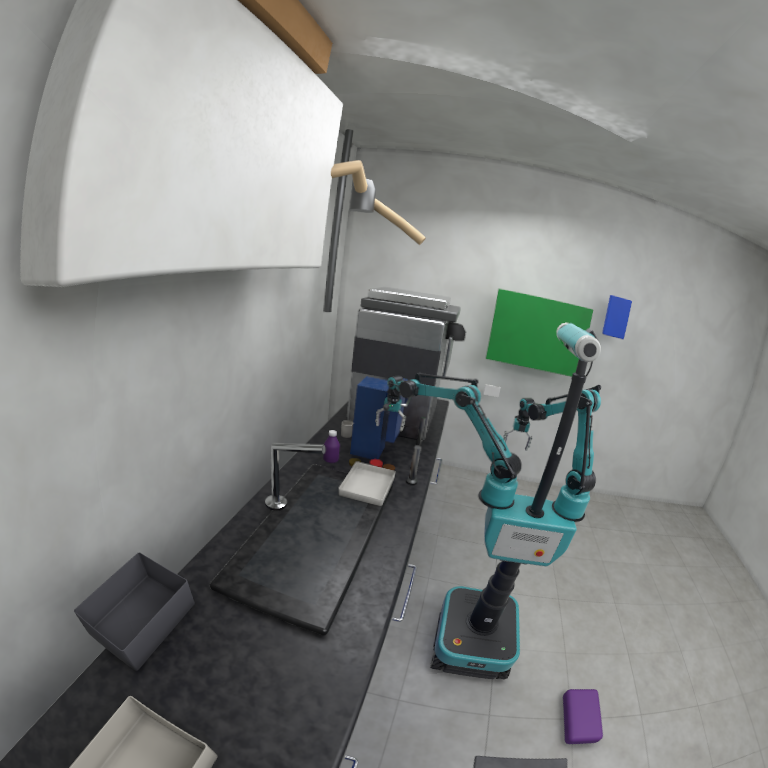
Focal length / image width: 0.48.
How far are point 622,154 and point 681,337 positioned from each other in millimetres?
2025

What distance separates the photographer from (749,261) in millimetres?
2442

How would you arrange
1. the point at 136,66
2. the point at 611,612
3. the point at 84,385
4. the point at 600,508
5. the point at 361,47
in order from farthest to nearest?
the point at 600,508 → the point at 611,612 → the point at 361,47 → the point at 84,385 → the point at 136,66

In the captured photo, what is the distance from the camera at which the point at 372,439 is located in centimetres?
211.4

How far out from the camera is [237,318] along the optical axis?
6.897ft

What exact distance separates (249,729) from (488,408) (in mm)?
3422

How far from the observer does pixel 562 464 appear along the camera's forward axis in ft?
11.94

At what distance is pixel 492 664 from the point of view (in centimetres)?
151.2

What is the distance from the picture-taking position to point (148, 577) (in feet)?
3.43

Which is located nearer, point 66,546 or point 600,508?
point 66,546

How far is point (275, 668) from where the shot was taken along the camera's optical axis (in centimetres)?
85.4

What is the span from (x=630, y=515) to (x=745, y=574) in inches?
62.28

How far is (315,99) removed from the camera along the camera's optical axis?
145.4cm

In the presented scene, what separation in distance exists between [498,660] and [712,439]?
3662 millimetres

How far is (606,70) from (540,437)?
3317 millimetres

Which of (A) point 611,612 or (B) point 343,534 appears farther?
(A) point 611,612

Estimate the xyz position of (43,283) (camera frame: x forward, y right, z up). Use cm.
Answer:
(62.7, -85.4, 25.2)

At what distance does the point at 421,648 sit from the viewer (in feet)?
5.93

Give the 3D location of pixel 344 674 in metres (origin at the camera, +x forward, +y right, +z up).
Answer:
(0.876, -0.119, -0.877)

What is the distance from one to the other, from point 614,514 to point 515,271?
271.3cm

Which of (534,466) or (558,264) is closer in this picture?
(558,264)

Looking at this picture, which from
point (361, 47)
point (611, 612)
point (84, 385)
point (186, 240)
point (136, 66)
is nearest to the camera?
point (136, 66)

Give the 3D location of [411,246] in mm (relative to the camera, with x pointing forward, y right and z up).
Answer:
(3398, 265, 1324)
